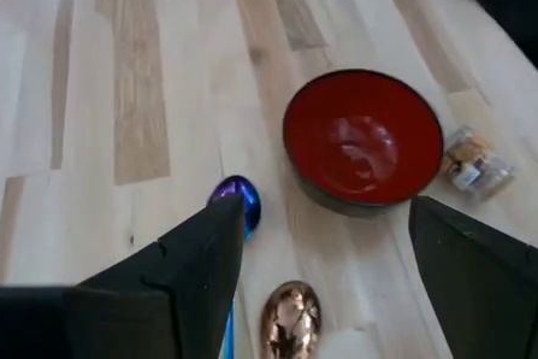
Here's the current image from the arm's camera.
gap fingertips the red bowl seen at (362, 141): 20.9 centimetres
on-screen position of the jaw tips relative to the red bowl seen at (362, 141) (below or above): below
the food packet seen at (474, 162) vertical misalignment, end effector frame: down: 7.0 centimetres
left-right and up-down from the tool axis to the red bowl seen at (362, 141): right: 4.4 centimetres / down: 5.2 centimetres
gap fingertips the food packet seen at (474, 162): 25.1 centimetres
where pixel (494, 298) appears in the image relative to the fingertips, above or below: below
